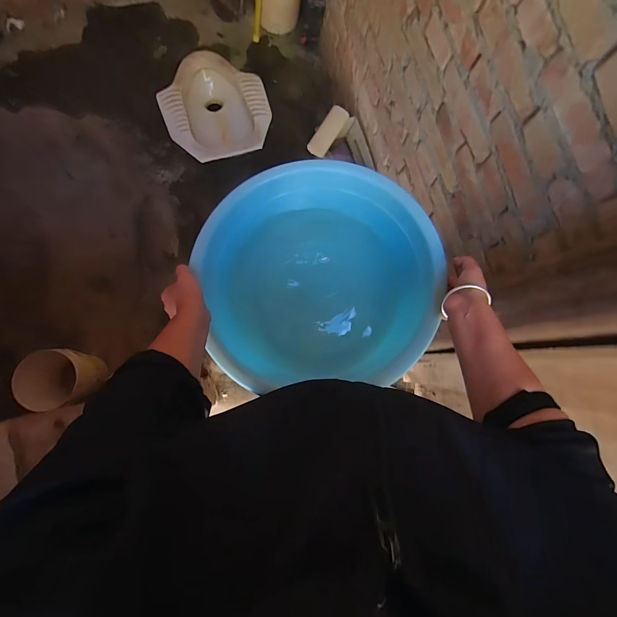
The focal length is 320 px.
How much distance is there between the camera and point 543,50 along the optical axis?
50.9 centimetres

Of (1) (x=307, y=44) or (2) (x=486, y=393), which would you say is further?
(1) (x=307, y=44)

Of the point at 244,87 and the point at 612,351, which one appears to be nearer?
the point at 612,351

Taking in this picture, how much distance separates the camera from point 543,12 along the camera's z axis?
0.497m

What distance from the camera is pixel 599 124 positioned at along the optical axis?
46.1 centimetres

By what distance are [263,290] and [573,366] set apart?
0.557 m

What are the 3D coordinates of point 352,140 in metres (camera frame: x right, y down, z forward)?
(0.162, -0.620, 1.190)

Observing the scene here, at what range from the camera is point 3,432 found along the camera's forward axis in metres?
0.289

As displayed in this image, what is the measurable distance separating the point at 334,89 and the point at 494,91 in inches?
34.59

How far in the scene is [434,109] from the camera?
78.0cm

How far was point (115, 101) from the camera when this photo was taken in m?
1.477

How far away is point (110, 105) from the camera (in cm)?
147.9

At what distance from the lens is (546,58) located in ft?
1.665

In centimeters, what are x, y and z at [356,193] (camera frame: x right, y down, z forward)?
(9.1, -21.8, 61.1)

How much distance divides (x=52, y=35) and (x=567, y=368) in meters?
2.067

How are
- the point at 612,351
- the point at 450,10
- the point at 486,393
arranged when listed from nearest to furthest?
1. the point at 486,393
2. the point at 612,351
3. the point at 450,10

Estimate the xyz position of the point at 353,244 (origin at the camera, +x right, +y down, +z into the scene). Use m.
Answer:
(0.090, -0.127, 0.640)

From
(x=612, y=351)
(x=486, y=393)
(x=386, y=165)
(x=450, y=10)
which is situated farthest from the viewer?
(x=386, y=165)

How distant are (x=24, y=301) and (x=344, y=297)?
116.9 cm

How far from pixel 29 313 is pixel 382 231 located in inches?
49.72

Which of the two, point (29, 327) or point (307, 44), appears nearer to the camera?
point (29, 327)

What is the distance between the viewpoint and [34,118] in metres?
1.149

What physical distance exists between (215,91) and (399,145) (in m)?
0.910
